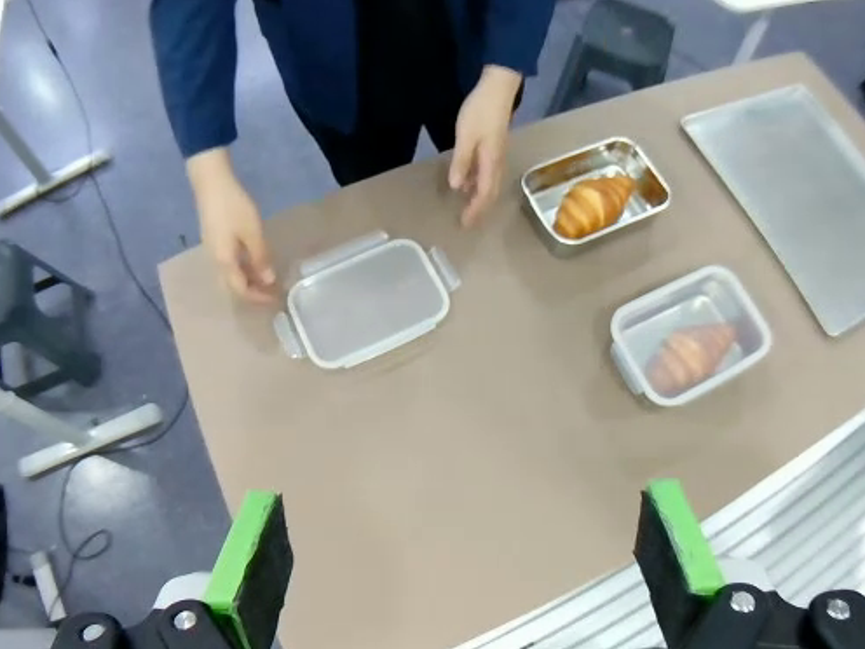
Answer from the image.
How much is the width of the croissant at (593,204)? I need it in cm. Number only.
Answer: 6.5
